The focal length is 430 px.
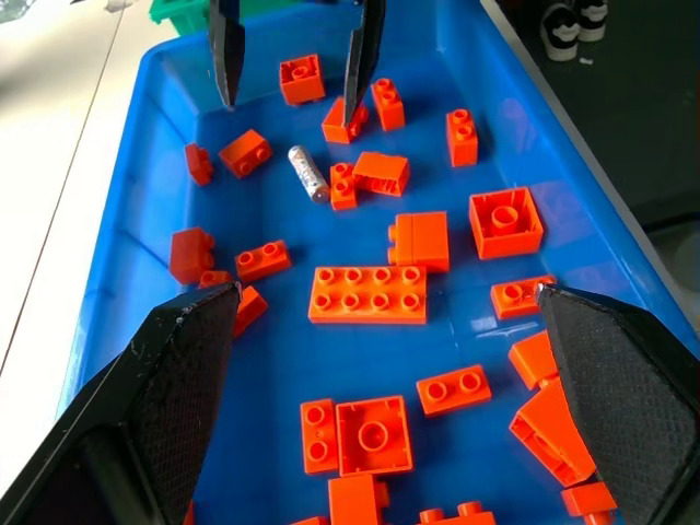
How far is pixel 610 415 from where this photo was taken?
2.78 inches

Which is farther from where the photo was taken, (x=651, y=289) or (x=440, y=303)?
(x=440, y=303)

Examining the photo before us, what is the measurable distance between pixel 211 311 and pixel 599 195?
0.155m

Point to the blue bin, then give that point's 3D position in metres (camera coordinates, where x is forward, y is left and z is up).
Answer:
(273, 362), at (0.210, 0.037, -0.048)

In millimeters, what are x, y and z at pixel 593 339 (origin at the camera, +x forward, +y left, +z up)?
(77, -44, -14)

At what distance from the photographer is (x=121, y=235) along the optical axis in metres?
0.210

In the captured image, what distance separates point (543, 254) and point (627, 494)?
0.526 feet

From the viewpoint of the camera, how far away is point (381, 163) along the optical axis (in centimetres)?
25.0

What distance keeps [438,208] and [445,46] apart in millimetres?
143

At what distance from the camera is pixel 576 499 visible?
0.487ft

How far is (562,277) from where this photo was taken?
19.8 centimetres

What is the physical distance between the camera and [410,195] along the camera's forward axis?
250mm

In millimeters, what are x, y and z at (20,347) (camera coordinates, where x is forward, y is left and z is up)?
(249, 193, -49)

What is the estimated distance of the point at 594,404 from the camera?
75 mm

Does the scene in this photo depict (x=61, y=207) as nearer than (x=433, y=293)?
No

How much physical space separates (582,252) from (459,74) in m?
0.167

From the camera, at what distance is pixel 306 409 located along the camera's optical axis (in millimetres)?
187

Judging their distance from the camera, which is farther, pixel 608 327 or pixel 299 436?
pixel 299 436
